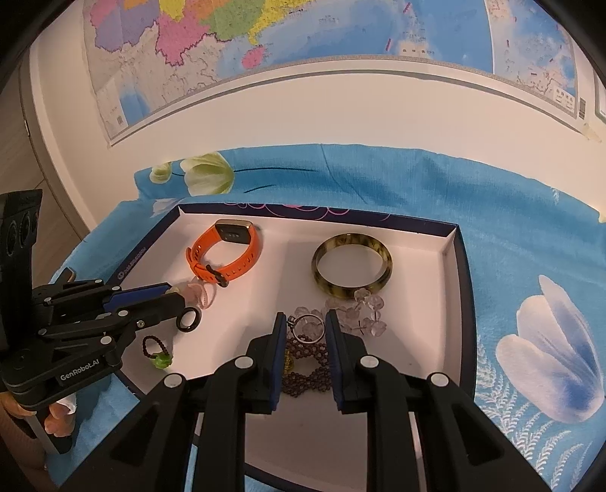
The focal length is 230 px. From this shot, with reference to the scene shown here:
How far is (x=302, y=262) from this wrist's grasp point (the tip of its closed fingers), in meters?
0.069

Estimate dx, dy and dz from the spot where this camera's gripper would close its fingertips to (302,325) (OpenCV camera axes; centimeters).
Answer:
(-0.2, 0.3, 1.1)

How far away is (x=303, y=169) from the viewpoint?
0.894 ft

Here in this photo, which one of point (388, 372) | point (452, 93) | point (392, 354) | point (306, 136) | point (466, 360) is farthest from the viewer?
point (306, 136)

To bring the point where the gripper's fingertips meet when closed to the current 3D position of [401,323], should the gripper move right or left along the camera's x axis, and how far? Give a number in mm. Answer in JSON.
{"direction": "right", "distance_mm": 62}

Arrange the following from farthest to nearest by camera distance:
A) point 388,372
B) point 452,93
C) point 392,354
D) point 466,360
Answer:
1. point 452,93
2. point 392,354
3. point 466,360
4. point 388,372

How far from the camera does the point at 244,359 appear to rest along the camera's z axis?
3.09 inches

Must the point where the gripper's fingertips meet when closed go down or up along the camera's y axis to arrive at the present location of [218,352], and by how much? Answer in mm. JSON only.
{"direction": "down", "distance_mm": 26}

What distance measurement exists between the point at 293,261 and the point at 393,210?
139 millimetres

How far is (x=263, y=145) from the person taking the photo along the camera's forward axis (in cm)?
29.4

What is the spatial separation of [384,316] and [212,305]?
129 millimetres

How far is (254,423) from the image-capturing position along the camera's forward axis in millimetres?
109

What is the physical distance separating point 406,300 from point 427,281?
2.5cm

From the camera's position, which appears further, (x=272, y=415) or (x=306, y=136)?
(x=306, y=136)

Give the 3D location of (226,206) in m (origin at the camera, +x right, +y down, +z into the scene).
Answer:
(-0.080, -0.057, 0.225)

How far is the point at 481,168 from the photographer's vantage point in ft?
0.628

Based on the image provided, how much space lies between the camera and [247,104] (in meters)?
0.253

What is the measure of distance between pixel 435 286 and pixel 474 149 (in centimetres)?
18.0

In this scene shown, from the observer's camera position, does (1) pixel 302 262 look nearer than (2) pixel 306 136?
Yes

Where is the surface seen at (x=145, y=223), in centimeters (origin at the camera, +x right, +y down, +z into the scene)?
(-24.7, -6.1, 29.7)

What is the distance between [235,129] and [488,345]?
37.8cm

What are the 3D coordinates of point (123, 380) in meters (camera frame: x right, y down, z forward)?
(-0.124, 0.081, 0.107)

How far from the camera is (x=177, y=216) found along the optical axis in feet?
0.825

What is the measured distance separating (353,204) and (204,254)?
174 mm

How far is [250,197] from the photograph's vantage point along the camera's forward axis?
12.05 inches

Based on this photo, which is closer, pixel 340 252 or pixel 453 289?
pixel 453 289

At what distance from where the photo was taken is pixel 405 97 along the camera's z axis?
18.6 cm
